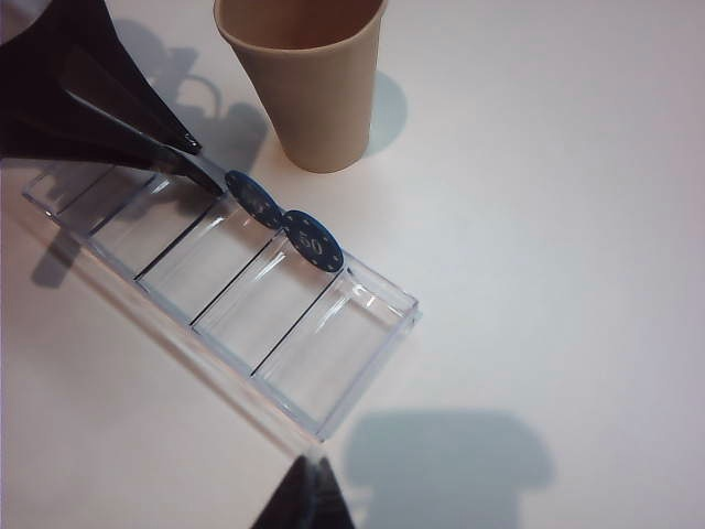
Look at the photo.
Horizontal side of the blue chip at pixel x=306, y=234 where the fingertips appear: right
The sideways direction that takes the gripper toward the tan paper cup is left.
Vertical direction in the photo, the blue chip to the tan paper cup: up.
